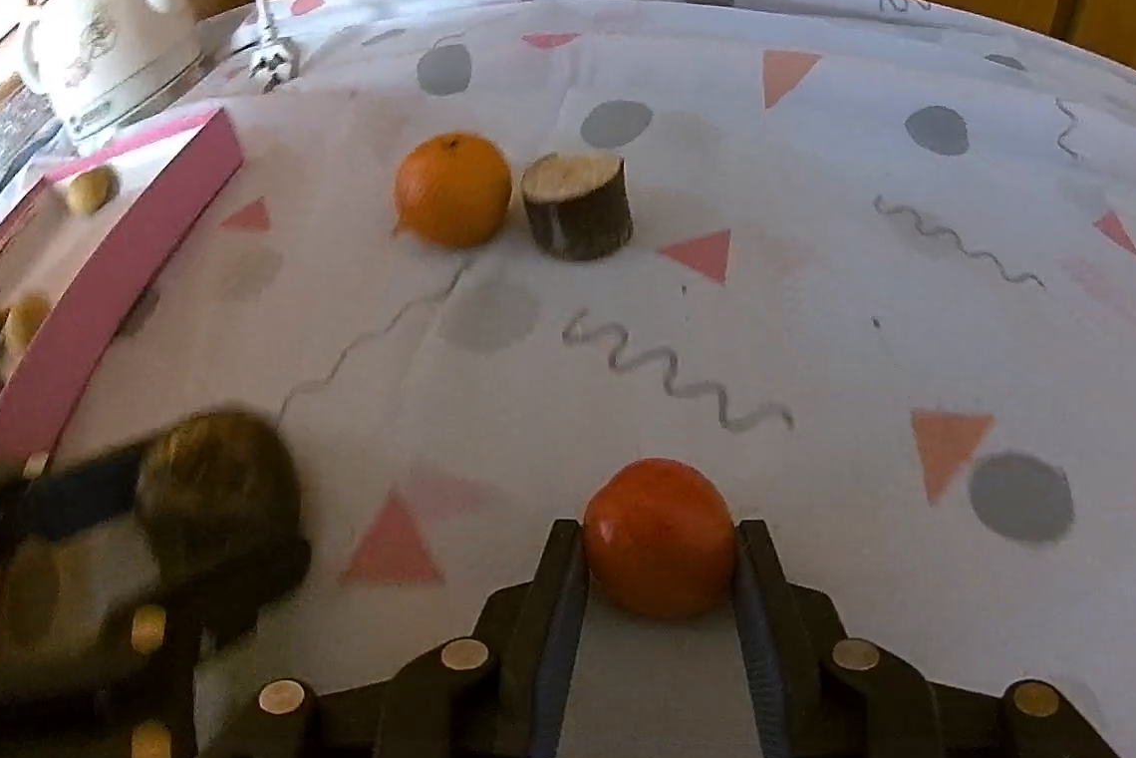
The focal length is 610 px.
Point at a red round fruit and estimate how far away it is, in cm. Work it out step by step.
Pixel: (659, 537)
Edges: (585, 539), (734, 539)
Size in pixels = 734 - 585 = 149 px
Actual size ≈ 2.7 cm
Distance = focal length * actual size / size in pixels = 610 * 2.7 / 149 = 11.1 cm
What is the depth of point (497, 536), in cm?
12.9
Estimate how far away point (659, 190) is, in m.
0.211
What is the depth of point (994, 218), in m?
0.202
